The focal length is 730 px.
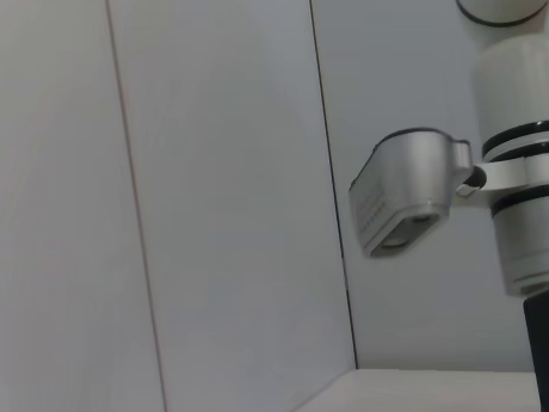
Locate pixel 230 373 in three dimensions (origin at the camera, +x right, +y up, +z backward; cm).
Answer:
(-4.3, -16.6, -71.6)

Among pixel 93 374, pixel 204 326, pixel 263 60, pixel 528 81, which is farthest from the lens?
pixel 263 60

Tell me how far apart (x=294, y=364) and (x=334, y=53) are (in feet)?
1.298

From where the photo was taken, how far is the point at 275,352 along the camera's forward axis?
789 millimetres

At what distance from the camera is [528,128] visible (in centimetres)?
42.5

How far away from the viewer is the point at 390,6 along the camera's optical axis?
90.4 cm

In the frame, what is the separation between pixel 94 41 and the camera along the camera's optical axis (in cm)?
59.9

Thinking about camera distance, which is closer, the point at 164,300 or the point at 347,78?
the point at 164,300

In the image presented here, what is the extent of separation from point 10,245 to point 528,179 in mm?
343

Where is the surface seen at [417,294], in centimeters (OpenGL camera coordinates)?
(18.0, -11.2, -91.7)

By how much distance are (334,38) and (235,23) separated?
0.189 m

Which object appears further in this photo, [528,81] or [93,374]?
[93,374]

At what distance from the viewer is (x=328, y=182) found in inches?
36.93

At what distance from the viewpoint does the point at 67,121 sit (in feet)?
1.851

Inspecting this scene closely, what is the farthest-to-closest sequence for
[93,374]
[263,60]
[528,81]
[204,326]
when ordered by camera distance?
[263,60], [204,326], [93,374], [528,81]

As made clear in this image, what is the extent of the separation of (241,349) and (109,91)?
29.2 cm

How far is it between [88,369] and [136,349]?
5.5 centimetres

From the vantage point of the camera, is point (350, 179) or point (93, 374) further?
point (350, 179)

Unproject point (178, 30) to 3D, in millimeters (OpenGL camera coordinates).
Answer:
(-92, 168, -699)

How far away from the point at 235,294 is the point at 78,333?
214 millimetres

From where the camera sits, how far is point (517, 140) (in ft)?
1.400

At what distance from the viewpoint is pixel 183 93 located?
695 mm

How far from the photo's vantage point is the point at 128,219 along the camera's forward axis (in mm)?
612
